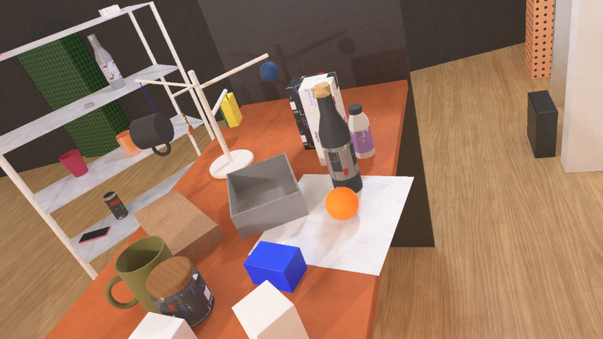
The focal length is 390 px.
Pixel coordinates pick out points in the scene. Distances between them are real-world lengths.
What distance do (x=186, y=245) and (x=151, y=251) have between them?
6.5cm

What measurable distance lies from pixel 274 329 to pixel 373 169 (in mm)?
463

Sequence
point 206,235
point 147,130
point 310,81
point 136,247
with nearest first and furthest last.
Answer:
1. point 136,247
2. point 206,235
3. point 310,81
4. point 147,130

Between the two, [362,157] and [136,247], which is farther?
[362,157]

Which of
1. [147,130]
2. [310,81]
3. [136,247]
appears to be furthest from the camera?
[147,130]

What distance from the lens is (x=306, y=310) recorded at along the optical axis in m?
0.598

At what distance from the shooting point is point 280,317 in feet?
1.599

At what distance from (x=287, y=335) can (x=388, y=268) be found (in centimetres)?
111.8

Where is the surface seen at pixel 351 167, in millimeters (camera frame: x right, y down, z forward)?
(98, -5, 772)

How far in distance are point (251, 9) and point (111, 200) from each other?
1.145 m

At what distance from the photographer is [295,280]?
0.639 m

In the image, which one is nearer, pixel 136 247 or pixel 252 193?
pixel 136 247

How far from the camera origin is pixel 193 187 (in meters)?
1.019

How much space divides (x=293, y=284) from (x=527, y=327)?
3.135 ft

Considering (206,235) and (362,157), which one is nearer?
(206,235)

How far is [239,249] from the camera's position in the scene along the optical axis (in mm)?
761

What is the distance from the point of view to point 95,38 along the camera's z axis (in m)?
1.611

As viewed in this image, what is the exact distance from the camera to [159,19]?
1.624m

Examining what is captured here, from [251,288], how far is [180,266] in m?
0.126

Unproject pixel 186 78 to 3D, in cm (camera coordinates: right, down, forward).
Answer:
(-51.4, -40.6, 175.7)

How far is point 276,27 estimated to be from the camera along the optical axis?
1.222 metres

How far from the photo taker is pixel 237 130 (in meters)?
1.244

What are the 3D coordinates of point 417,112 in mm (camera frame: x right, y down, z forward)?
(742, -364, 2524)
